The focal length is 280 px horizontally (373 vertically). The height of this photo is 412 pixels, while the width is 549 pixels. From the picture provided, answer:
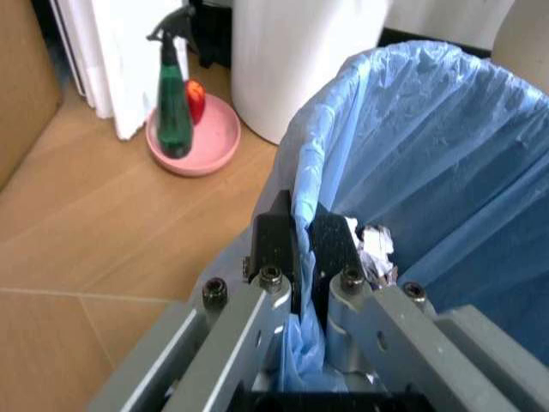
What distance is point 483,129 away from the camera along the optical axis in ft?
0.60

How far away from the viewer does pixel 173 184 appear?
0.59 metres

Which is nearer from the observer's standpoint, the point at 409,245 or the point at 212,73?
the point at 409,245

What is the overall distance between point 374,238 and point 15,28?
66.5 cm

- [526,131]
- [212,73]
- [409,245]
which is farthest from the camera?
[212,73]

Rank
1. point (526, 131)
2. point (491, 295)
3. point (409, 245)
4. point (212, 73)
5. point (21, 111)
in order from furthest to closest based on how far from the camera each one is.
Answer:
point (212, 73)
point (21, 111)
point (409, 245)
point (491, 295)
point (526, 131)

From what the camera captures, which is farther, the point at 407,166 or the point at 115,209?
the point at 115,209

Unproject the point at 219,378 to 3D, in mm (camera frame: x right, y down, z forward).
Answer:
(-12, 29, 62)

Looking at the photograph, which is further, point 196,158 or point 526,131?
point 196,158

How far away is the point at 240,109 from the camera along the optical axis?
71.4 cm

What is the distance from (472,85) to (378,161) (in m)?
0.07

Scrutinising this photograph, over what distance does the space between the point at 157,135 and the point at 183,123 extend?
64mm

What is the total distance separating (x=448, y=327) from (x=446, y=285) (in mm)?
209

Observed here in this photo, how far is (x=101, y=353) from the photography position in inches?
16.30

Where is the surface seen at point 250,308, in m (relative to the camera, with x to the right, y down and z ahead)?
(-0.006, 0.020, 0.075)

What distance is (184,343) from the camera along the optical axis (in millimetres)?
77

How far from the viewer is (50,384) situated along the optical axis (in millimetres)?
385

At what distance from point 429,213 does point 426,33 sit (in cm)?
106.6

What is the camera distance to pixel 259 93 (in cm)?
64.5

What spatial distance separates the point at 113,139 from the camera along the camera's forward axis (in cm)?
61.9

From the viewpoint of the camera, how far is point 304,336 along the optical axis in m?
0.09

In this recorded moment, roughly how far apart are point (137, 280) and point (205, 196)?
0.596 feet

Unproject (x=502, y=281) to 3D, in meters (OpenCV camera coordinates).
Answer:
(0.178, 0.043, 0.216)
